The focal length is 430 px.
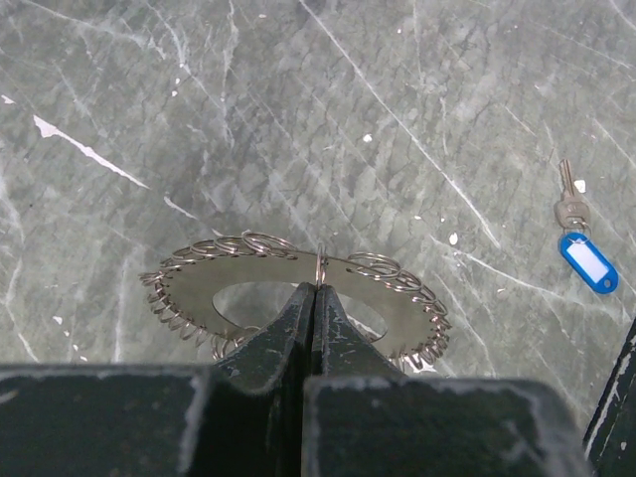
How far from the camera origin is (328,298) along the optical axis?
12.4cm

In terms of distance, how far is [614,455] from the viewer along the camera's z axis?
25.9 centimetres

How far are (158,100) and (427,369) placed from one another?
0.266 m

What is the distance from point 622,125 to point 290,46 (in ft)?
0.863

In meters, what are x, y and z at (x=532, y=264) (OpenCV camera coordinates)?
(0.148, 0.018, 0.290)

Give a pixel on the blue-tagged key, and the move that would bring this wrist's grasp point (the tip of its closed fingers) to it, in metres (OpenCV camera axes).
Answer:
[588,264], offset (0.188, 0.000, 0.138)

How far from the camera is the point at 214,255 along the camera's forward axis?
17.7cm

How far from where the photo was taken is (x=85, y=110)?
1.029 ft

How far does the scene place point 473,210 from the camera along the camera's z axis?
11.79 inches

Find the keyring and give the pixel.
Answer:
[204,270]

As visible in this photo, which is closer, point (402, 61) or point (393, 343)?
point (393, 343)

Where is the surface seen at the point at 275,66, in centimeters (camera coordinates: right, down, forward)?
(-3.2, -13.0, 32.6)

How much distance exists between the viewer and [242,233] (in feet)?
0.958

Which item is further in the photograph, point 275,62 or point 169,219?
point 275,62

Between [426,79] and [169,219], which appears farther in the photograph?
[426,79]

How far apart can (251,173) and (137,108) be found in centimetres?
9.8

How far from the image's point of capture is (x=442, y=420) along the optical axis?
3.1 centimetres

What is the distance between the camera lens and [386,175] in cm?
30.5

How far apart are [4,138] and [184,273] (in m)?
0.220
